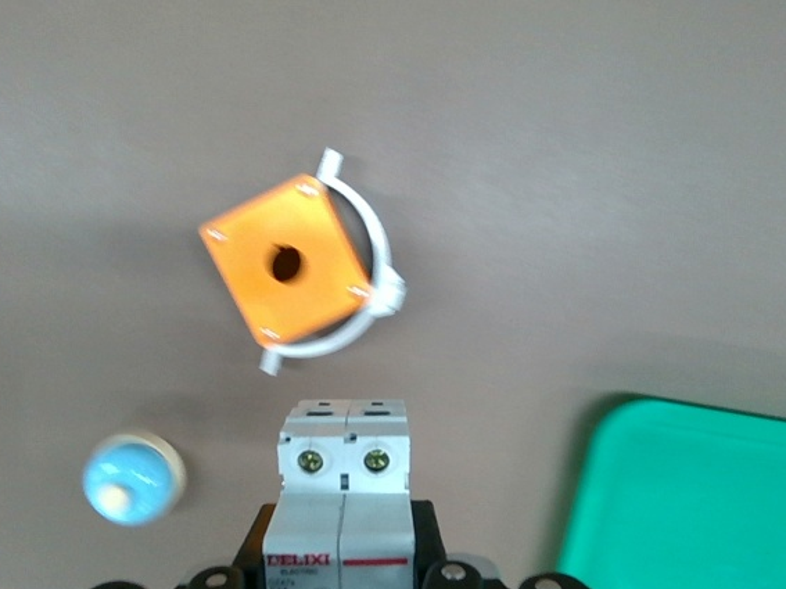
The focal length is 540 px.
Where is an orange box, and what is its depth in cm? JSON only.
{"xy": [291, 269], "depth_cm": 31.6}
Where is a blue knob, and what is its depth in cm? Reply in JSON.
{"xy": [132, 480], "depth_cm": 36.9}
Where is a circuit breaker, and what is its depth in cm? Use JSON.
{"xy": [344, 514], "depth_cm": 14.0}
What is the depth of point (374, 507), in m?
0.14
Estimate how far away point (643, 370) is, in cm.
37.7
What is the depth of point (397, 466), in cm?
15.0
